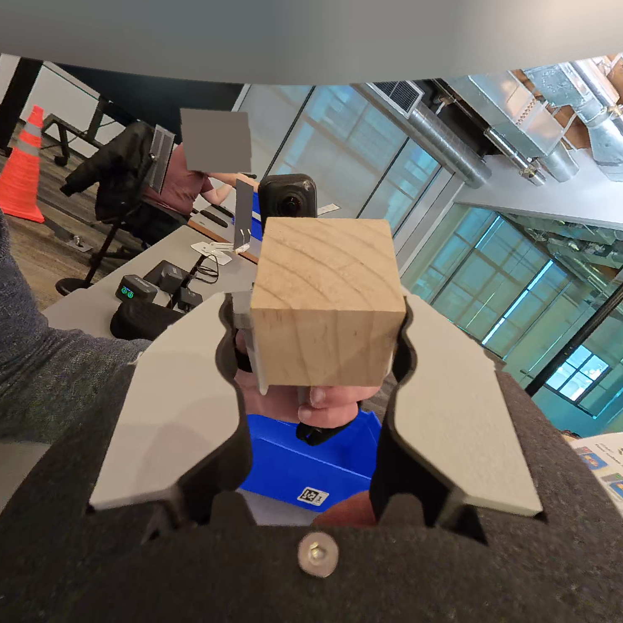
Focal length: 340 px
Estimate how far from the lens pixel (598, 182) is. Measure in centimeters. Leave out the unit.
321.0

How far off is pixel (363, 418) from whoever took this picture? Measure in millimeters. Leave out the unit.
699

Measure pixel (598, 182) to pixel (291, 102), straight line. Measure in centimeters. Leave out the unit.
376.0

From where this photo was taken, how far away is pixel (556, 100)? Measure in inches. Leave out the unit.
105.7

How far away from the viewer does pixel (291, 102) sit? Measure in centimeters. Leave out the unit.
475.6

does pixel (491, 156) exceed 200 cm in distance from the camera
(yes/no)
Yes.

